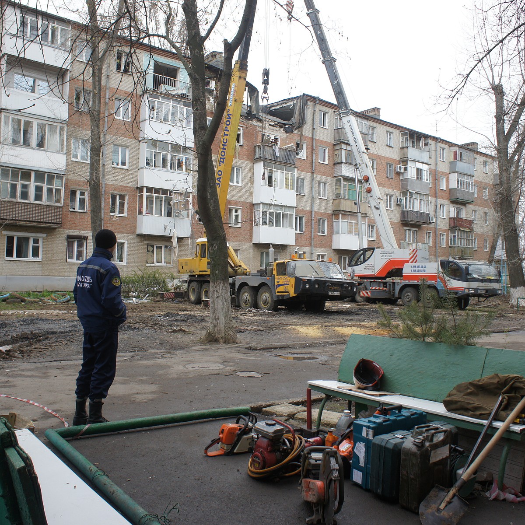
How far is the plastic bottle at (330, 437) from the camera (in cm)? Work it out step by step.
Opposite edges: (333, 428), (327, 446)
Physical size ~ 15.0 cm
Apparent size = sqrt((333 - 327)**2 + (446 - 428)**2) = 19 px
Focal length ~ 490 px
Distance from the camera = focal length * physical size / apparent size = 490 * 15.0 / 19 = 386.8 cm
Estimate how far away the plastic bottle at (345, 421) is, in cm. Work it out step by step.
Opposite edges: (350, 411), (336, 435)
Physical size ~ 23.5 cm
Apparent size = sqrt((350 - 336)**2 + (435 - 411)**2) = 28 px
Distance from the camera = focal length * physical size / apparent size = 490 * 23.5 / 28 = 411.2 cm
